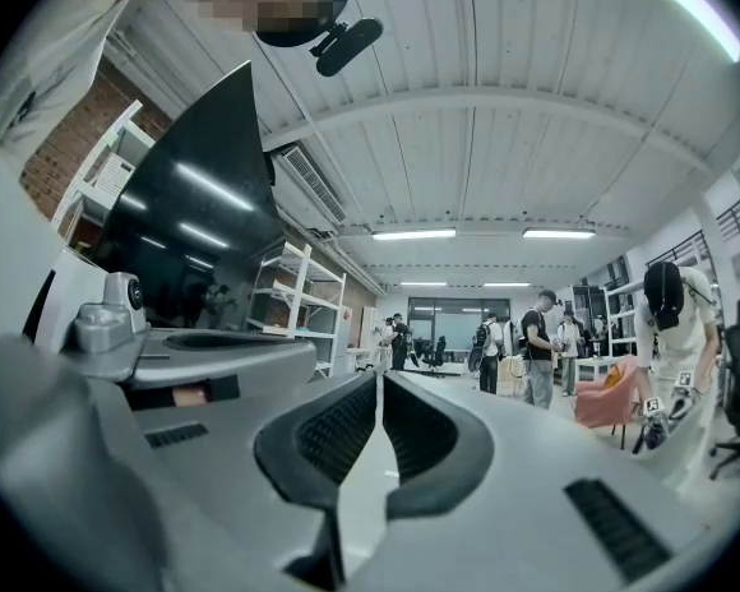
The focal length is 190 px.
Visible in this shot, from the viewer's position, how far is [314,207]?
2.330 metres

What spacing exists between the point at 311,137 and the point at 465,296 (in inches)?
202.24

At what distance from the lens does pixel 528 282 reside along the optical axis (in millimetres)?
4168

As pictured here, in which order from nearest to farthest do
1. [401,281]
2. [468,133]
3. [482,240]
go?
[468,133]
[482,240]
[401,281]

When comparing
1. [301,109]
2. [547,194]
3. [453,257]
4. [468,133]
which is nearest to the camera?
[301,109]

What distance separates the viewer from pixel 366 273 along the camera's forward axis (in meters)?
5.132

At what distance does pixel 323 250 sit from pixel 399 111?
288.9cm

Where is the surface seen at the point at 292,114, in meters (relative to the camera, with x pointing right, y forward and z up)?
(-0.761, 1.315, 1.702)

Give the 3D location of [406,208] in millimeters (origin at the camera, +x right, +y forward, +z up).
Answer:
(528, 2612, 1276)

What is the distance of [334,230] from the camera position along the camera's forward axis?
3.083 meters

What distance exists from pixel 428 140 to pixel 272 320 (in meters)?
2.860

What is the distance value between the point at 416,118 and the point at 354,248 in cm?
301.5

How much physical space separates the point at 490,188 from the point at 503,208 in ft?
1.638

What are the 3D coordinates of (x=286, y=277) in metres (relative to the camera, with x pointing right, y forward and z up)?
(-1.236, 2.726, 0.261)

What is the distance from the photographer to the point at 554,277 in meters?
3.991

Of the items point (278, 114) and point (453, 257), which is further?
point (453, 257)

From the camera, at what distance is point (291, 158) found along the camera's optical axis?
1575mm

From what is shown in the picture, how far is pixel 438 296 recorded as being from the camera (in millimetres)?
5448

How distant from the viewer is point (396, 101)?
3.354 feet

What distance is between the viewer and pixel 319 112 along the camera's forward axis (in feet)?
4.199

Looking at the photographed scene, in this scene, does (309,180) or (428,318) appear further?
(428,318)

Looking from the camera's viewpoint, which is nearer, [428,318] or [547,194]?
[547,194]

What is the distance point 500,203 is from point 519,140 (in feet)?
3.319
